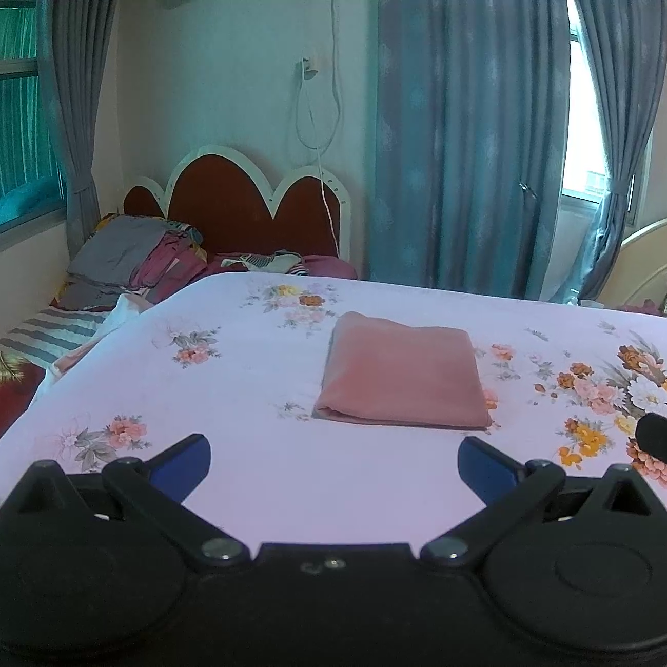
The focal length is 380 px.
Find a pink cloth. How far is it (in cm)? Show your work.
Pixel: (401, 377)
Edge pixels: (325, 363), (482, 388)
Size in the image = √((482 - 325)² + (388 - 363)²) = 159 px
True size ≈ 26.7 cm
Distance = focal length × true size / size in the image = 380 × 26.7 / 159 = 63.8 cm
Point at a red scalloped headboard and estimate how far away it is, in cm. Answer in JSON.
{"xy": [242, 206], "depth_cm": 185.8}
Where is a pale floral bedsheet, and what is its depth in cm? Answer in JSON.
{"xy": [253, 462], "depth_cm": 48.4}
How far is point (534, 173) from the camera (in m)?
1.407
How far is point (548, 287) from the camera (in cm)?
168.4
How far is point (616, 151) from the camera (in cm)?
121.3
